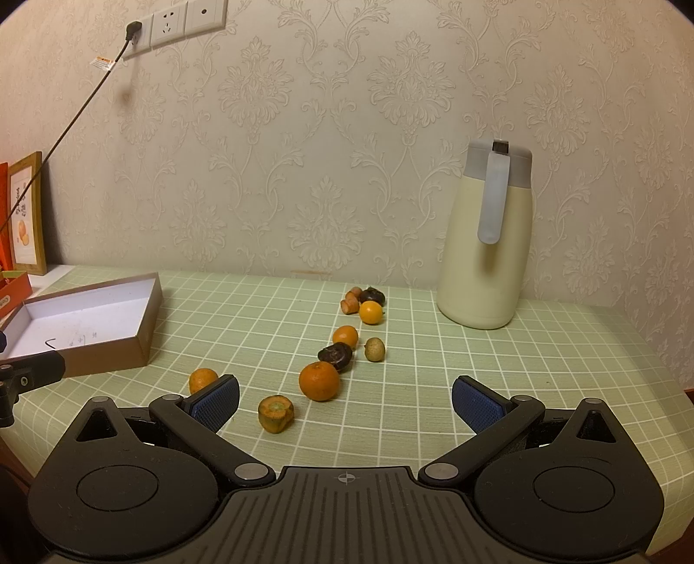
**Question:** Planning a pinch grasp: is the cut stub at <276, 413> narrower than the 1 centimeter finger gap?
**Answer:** no

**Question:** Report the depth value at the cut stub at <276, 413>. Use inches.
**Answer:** ~11.4 inches

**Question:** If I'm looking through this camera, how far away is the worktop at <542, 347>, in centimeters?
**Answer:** ~41.7 centimeters

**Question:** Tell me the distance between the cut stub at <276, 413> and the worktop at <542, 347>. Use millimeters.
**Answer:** ~385 millimeters

